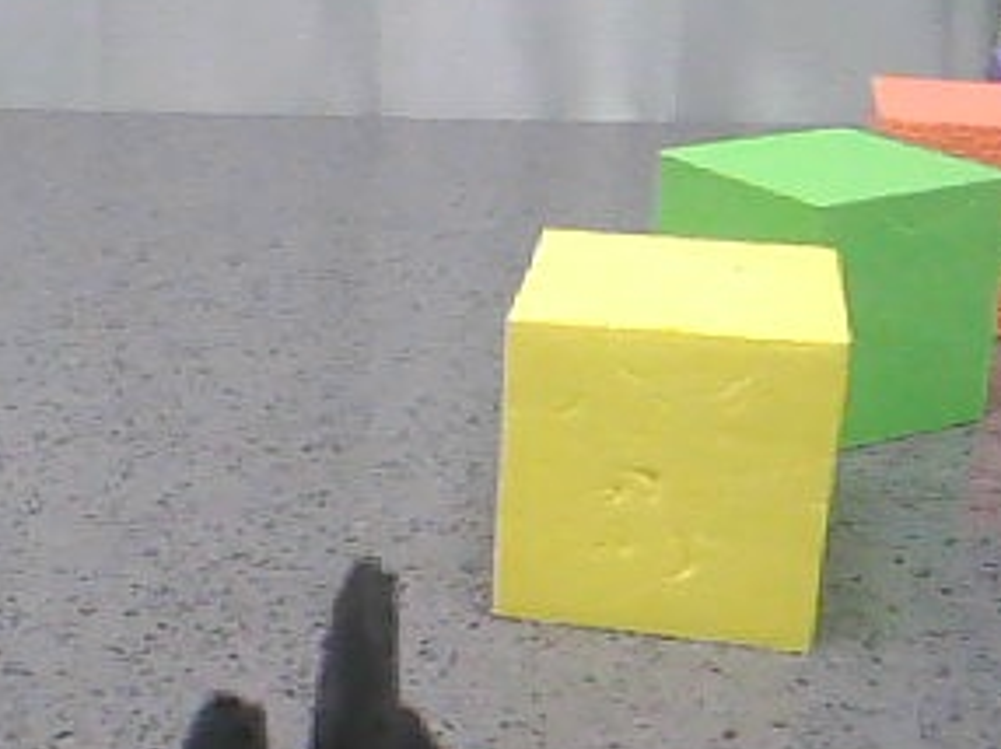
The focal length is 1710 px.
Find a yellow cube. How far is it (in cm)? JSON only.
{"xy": [670, 365], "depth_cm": 30.4}
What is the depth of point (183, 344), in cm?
47.8
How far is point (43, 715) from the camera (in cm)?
29.8
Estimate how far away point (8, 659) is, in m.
0.316
